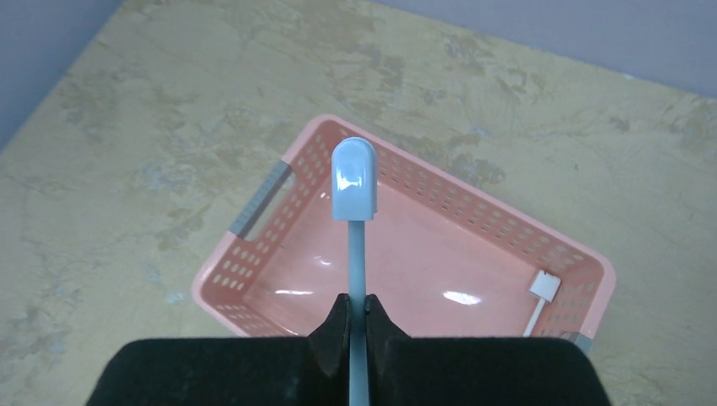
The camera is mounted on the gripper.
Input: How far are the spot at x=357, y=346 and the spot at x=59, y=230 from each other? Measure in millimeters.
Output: Looks like 503 mm.
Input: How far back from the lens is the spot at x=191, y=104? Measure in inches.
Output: Maybe 18.7 in.
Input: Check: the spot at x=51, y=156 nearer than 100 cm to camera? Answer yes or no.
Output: yes
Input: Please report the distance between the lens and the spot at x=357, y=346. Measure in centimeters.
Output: I'd estimate 8.5 cm.
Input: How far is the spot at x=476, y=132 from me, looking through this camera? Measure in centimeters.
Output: Close to 42.9 cm.
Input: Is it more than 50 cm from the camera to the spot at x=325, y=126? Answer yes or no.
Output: no
